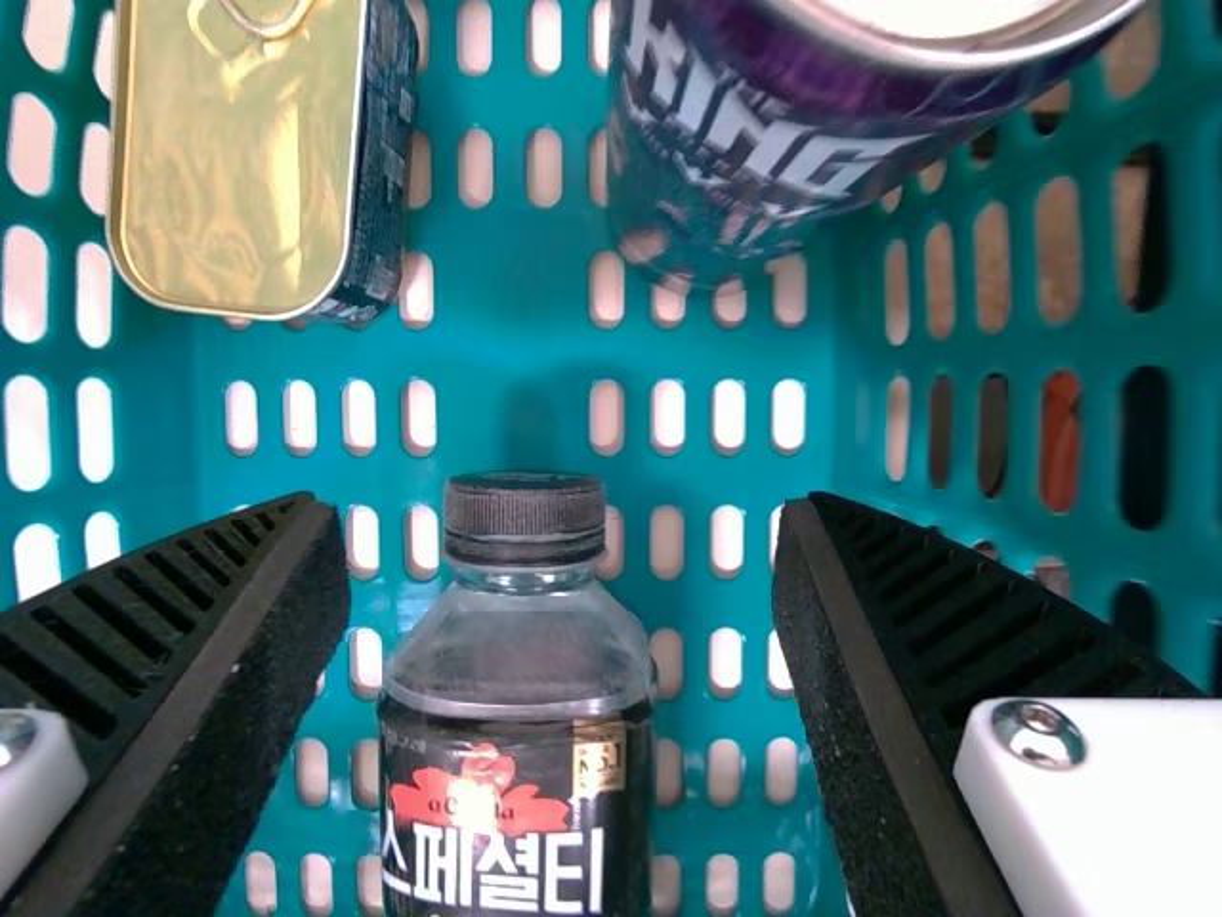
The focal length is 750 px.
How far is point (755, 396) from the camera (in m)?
0.224
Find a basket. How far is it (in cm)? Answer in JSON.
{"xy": [905, 371], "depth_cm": 18.2}
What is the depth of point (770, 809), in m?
0.233
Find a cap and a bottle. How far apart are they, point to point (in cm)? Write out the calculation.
Cap: pixel (506, 516), depth ≈ 16.8 cm
Bottle: pixel (516, 705), depth ≈ 16.0 cm
Difference in the image plane ≈ 4.0 cm
Depth difference = 16.8 - 16.0 = 0.8 cm
Straight-line distance = √(difference in the image plane² + depth difference²) = √(4.0² + 0.8²) = 4.1 cm
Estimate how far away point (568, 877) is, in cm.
16.1
